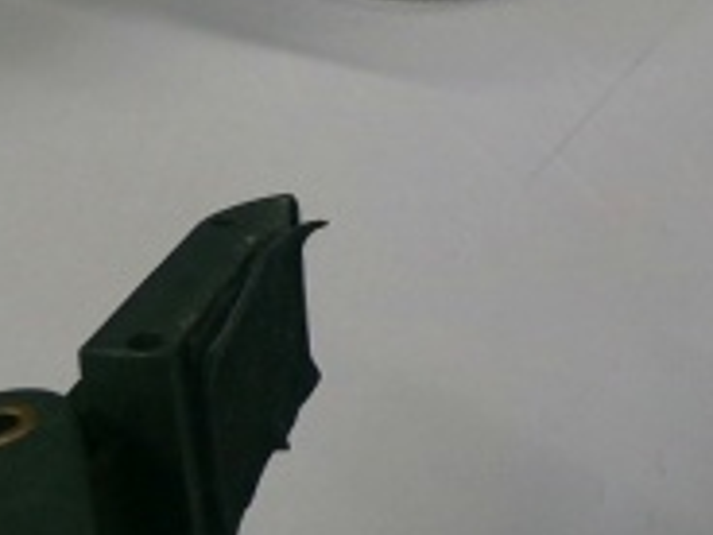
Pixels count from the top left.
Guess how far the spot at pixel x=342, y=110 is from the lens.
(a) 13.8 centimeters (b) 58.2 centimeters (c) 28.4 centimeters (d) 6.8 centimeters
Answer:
(c)
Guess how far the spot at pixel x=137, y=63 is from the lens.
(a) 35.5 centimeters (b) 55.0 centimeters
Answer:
(a)
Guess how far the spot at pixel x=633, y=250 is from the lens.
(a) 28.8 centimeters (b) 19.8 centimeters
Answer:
(b)
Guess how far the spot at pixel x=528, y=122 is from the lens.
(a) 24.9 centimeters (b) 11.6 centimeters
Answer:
(a)
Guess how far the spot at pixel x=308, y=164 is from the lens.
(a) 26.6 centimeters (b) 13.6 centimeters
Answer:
(a)
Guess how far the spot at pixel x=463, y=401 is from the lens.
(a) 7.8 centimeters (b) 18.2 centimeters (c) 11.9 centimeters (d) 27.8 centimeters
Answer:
(b)
